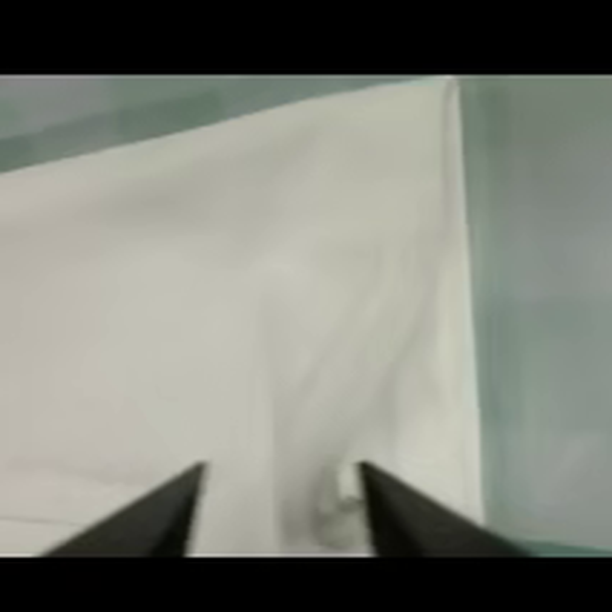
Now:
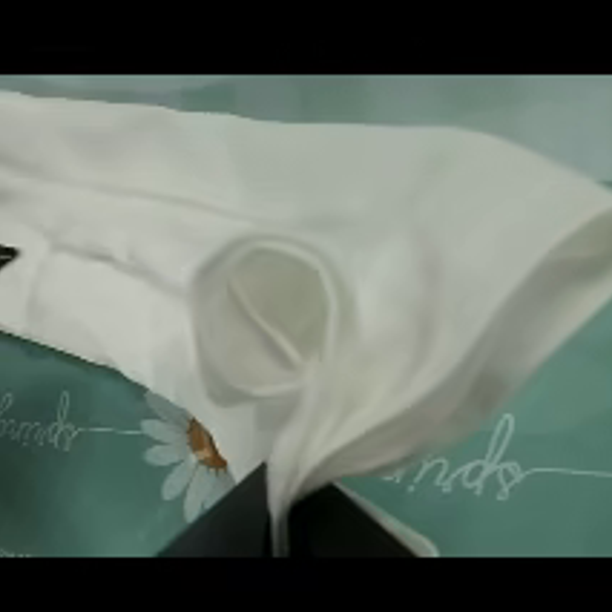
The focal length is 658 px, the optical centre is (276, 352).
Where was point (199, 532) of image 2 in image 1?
on the gripper
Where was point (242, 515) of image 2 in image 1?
on the gripper
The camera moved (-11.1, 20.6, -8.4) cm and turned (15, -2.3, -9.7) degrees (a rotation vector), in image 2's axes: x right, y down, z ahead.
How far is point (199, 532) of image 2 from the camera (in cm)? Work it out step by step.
In image 1: it moves with the camera, so can't triangulate
Estimated depth ≈ 14.2 cm
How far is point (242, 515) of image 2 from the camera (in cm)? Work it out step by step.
In image 1: it moves with the camera, so can't triangulate
Estimated depth ≈ 15.0 cm
